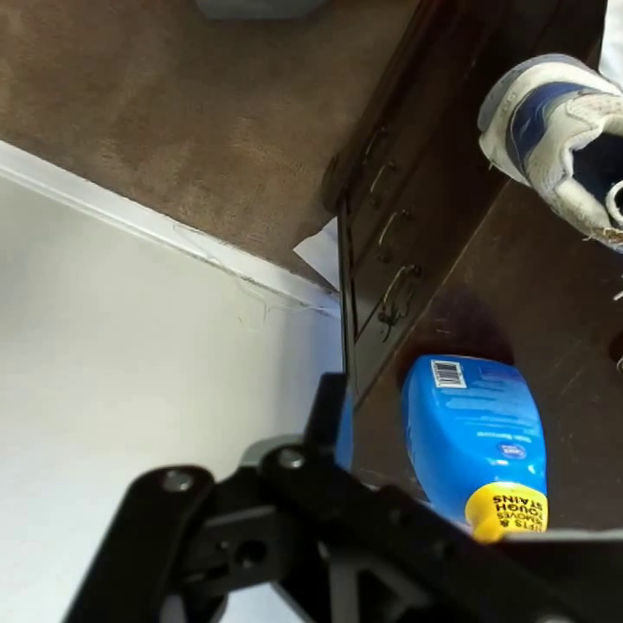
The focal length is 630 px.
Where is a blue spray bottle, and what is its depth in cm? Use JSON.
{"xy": [476, 432], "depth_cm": 48.5}
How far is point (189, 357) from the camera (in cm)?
104.3
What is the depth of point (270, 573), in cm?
11.5
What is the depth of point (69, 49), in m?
1.108
